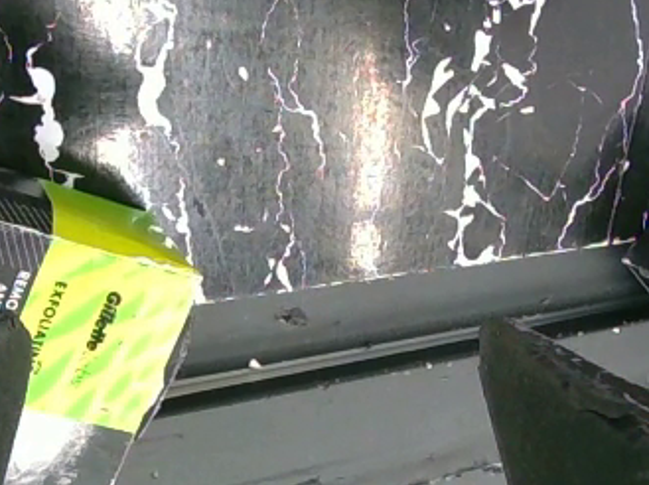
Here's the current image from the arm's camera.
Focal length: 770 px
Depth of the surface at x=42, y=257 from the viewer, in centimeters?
Approx. 18.6 centimeters.
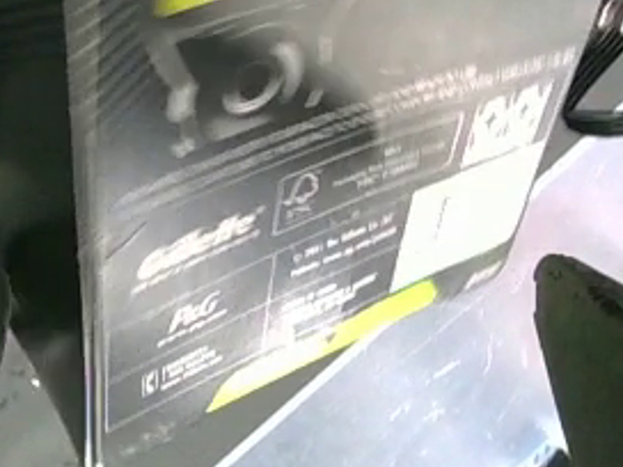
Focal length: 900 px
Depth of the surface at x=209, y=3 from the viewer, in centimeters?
Approx. 9.8 centimeters.
